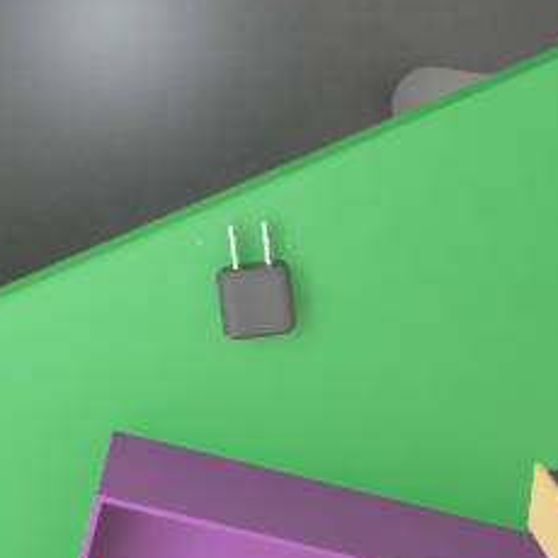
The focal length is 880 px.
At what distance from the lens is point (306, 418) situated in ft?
1.212

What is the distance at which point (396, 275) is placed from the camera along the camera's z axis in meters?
0.355

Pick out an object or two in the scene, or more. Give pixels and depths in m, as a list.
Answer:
- charger (255, 297): 0.337 m

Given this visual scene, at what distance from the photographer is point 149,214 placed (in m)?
1.129

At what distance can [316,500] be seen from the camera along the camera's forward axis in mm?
359

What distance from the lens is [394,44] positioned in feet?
3.598

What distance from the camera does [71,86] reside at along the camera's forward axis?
3.539 ft

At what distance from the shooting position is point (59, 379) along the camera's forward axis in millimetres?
357
